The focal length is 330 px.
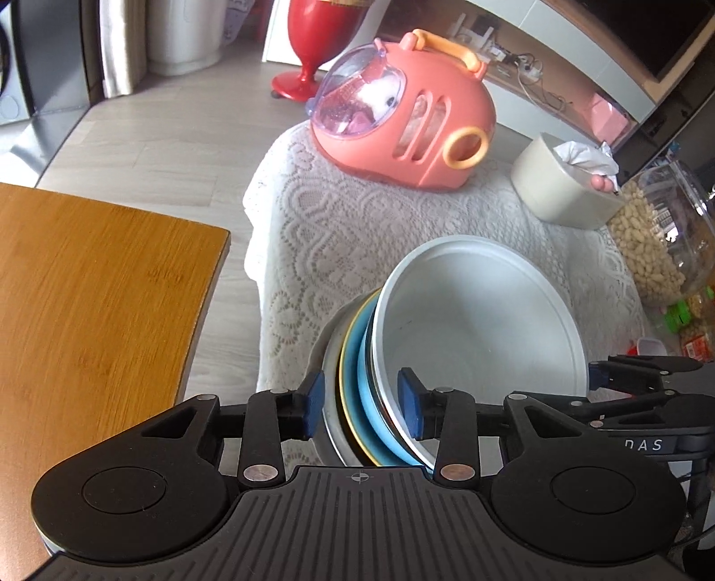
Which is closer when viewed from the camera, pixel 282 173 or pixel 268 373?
pixel 268 373

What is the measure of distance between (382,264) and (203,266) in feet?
0.628

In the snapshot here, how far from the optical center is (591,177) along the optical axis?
38.1 centimetres

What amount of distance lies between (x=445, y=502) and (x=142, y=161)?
1005 mm

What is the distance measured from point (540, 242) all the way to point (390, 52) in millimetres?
320

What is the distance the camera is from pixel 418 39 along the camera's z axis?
0.255 meters

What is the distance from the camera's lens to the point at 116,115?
2.564 feet

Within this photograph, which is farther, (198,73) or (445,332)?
(198,73)

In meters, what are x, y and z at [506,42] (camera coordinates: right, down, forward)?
(0.761, -1.311, 1.233)

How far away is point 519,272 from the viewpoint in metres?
0.182

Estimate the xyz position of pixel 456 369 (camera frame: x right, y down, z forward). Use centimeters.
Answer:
(5.9, 4.4, 19.3)

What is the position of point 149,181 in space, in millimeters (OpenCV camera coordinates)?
(-546, -299, 713)

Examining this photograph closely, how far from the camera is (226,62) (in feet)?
3.401

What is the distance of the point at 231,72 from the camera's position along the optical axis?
3.327ft

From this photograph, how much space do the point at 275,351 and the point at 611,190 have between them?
51.9 cm

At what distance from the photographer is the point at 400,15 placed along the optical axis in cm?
107.9

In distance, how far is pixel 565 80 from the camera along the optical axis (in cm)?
134.6

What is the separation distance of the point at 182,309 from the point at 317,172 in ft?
0.826

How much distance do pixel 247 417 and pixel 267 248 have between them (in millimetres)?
237

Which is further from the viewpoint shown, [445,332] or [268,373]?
[268,373]

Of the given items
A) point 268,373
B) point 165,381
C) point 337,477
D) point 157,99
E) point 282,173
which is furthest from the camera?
point 157,99

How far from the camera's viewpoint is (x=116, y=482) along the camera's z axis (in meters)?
0.048

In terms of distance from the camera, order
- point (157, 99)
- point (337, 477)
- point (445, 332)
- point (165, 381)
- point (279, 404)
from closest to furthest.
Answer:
point (337, 477)
point (279, 404)
point (165, 381)
point (445, 332)
point (157, 99)
